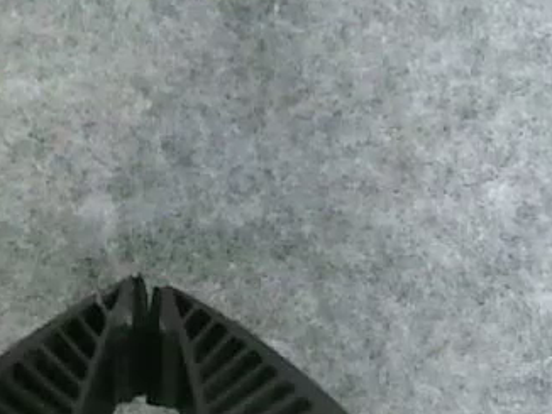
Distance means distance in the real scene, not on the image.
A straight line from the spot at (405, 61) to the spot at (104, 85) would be 2.6in long.
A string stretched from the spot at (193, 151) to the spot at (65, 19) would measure 1.5in.
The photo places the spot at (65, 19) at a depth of 5.8in.
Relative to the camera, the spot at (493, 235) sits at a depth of 6.7in.
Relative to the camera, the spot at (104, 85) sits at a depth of 5.9in.
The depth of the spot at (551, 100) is 7.1in.
